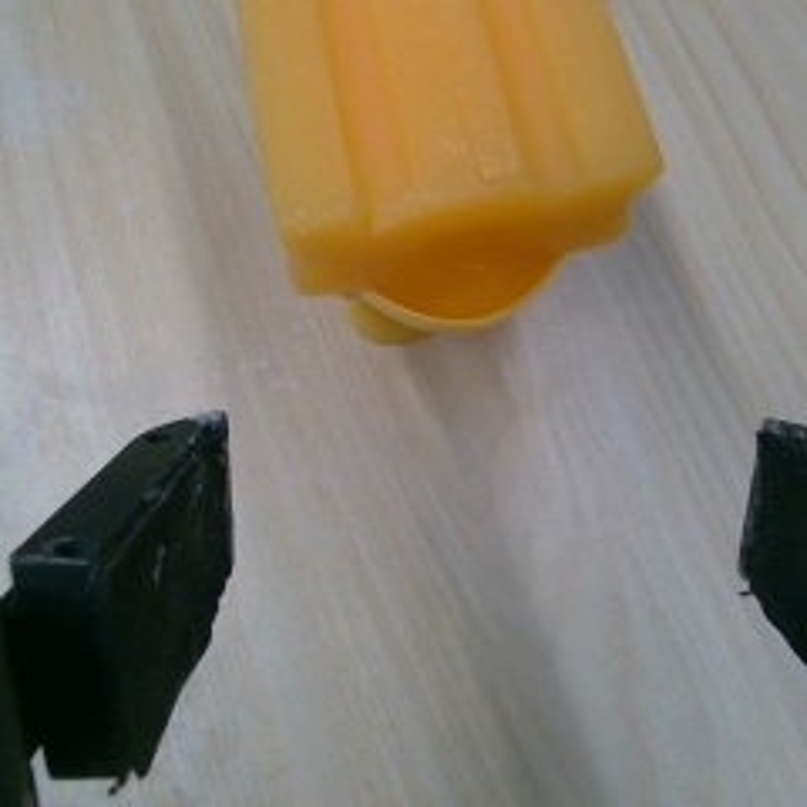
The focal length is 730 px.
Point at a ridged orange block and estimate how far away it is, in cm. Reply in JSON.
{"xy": [458, 142], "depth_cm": 12.9}
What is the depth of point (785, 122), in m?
0.235
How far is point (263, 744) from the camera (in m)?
0.180
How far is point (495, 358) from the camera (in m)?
0.210
